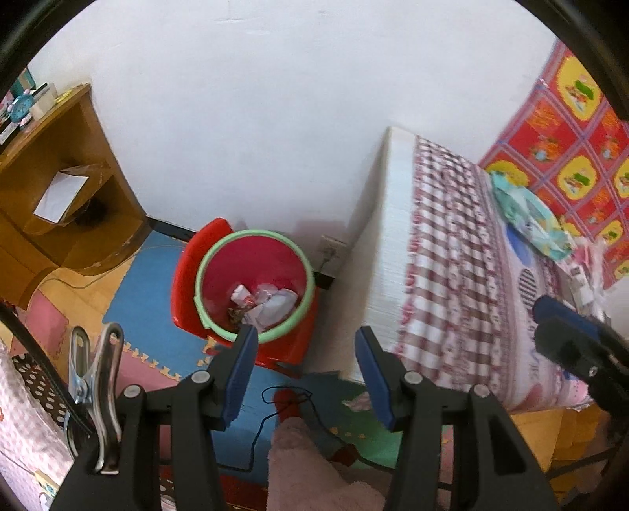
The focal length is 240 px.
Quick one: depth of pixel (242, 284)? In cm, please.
The camera sees pixel (242, 284) at a depth of 65.9 cm.
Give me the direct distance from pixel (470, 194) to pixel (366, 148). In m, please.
Measured point to point, pixel (470, 194) and pixel (366, 148) are 0.214 m apart.
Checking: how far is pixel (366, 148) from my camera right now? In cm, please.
In this image, the depth of pixel (366, 148) is roughly 40.9 cm.
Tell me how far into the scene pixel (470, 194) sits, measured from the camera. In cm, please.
From the lens, pixel (470, 194) is about 29.1 cm away.
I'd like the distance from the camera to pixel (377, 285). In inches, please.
The estimated depth of pixel (377, 285) from the camera is 8.1 in.
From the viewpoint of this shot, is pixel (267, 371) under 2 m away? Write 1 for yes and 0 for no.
1
